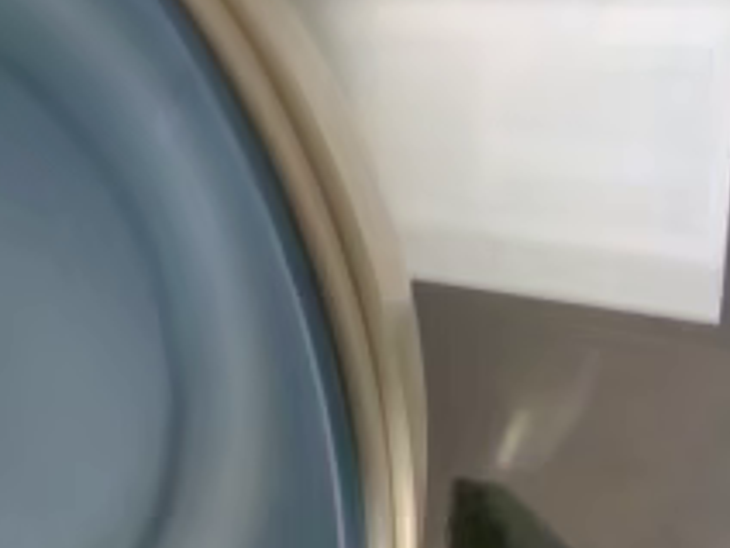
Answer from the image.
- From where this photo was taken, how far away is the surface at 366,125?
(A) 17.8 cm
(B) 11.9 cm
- A
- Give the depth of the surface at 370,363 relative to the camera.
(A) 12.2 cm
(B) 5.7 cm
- A
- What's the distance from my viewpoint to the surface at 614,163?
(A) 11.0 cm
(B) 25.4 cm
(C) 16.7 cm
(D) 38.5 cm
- C
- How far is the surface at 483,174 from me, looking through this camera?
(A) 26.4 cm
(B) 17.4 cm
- B
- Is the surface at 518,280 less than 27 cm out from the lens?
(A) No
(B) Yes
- B
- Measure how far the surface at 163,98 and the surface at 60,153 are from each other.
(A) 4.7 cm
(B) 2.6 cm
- B
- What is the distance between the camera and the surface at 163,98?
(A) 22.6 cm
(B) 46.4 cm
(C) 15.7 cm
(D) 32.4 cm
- C
